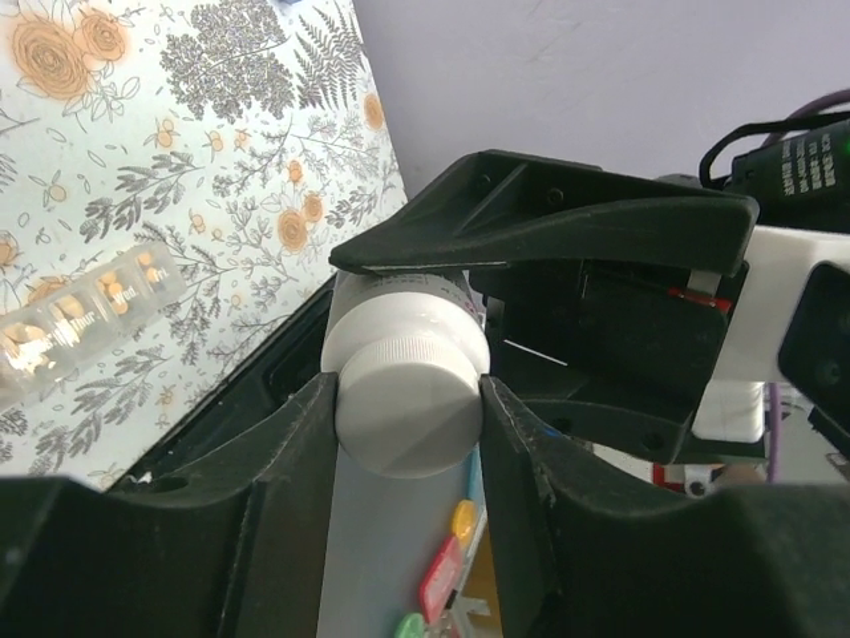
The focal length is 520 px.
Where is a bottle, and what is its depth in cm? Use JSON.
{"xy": [405, 348], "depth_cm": 12.9}
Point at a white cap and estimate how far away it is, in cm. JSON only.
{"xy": [408, 399], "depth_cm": 13.0}
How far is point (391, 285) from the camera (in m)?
0.151
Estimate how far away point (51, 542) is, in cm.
3.6
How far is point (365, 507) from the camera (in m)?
0.595
